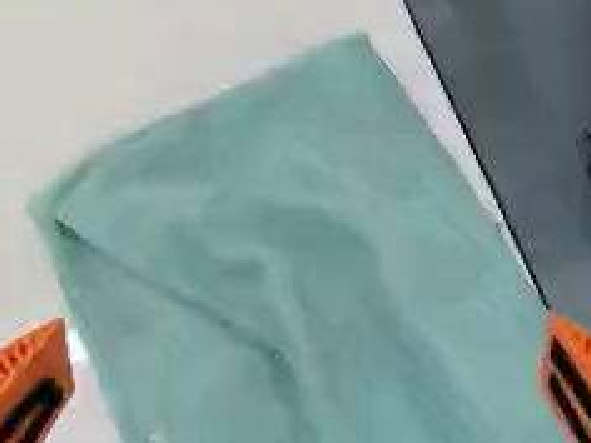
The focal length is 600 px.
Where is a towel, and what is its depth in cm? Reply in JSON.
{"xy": [289, 239], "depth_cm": 27.2}
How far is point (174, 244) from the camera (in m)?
0.278
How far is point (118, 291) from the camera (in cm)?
28.1
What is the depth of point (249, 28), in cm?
34.6
